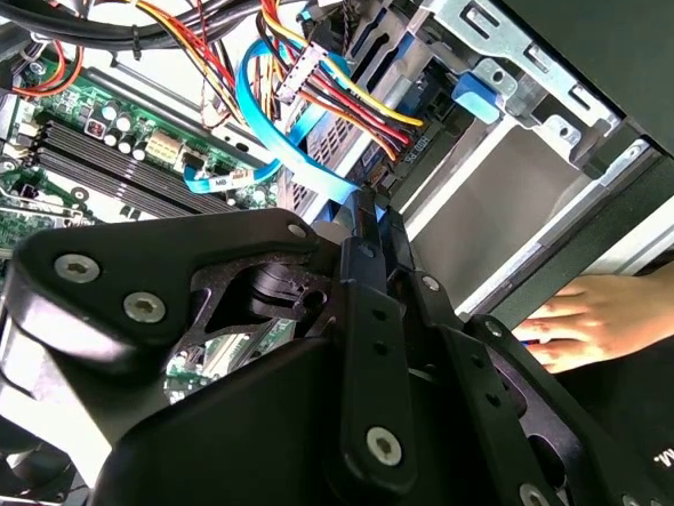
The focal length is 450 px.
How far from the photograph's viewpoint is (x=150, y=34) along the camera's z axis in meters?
0.221

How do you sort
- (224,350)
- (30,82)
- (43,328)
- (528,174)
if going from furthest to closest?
(224,350) > (30,82) > (528,174) > (43,328)

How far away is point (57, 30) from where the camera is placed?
19.0 centimetres

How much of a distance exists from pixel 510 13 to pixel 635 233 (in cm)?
36.5

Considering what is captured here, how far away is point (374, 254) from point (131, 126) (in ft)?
0.758

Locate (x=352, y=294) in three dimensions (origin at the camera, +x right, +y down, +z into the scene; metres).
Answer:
(0.003, 0.009, 0.096)

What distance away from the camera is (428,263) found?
272 mm

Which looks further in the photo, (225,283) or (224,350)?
(224,350)

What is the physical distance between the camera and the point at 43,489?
0.301 m

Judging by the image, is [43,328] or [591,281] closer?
[43,328]

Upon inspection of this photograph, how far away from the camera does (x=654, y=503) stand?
0.084m

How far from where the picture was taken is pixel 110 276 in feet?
0.239

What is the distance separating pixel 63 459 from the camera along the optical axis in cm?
31.9

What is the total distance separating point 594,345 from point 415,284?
374mm

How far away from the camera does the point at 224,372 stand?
1.436 ft

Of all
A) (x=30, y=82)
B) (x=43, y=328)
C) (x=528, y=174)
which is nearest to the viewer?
(x=43, y=328)

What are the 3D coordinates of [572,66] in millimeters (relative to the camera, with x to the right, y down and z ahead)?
(71, -56, 136)

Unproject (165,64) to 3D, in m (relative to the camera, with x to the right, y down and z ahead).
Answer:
(-0.105, -0.115, 0.276)

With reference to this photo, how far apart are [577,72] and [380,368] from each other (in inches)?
4.68

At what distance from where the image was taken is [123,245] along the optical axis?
0.081 m

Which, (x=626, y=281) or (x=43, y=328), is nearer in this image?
(x=43, y=328)

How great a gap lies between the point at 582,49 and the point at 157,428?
5.73 inches
